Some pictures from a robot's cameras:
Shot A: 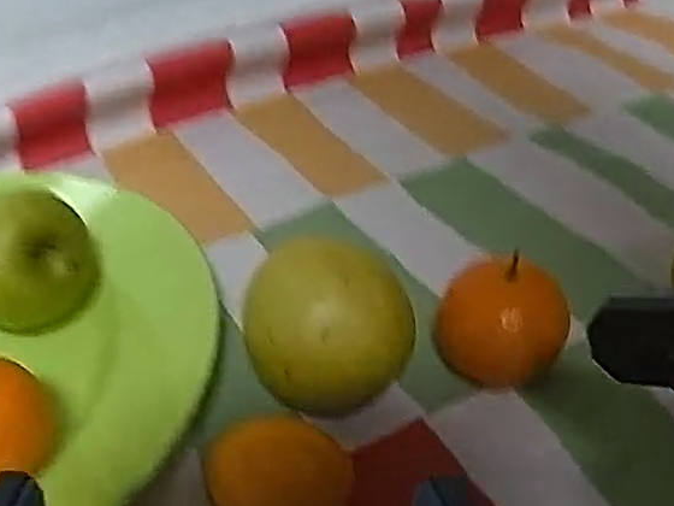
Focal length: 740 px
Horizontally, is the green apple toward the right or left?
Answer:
left
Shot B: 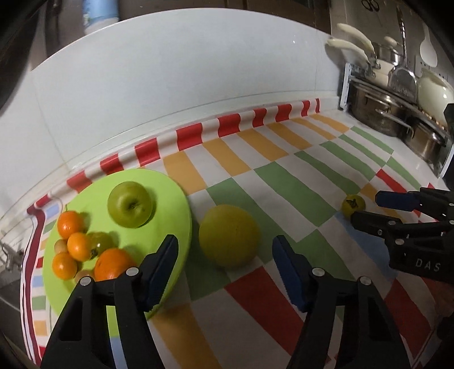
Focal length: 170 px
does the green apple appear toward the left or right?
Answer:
left
